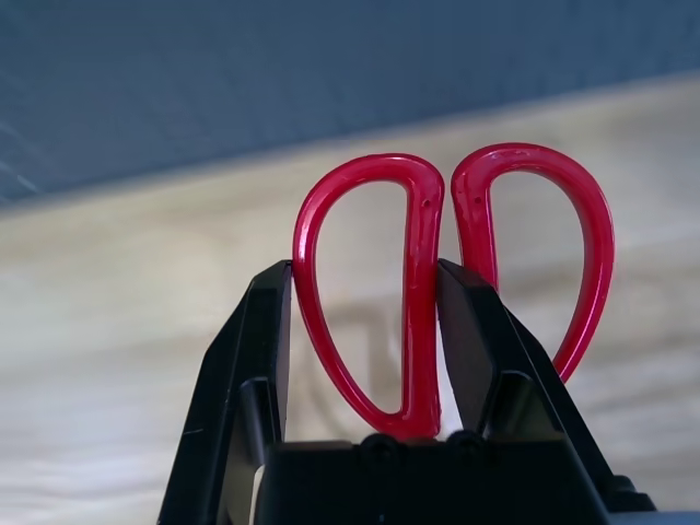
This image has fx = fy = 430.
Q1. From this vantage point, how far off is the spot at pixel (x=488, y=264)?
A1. ~12.6 cm

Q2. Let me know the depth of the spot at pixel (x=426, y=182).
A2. ~12.8 cm

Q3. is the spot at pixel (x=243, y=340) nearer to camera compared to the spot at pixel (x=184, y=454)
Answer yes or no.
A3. no

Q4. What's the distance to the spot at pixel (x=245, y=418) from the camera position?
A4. ~7.9 cm

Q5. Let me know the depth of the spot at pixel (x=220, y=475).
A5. ~6.4 cm

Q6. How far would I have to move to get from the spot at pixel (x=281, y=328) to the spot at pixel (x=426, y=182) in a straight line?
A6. ~6.3 cm

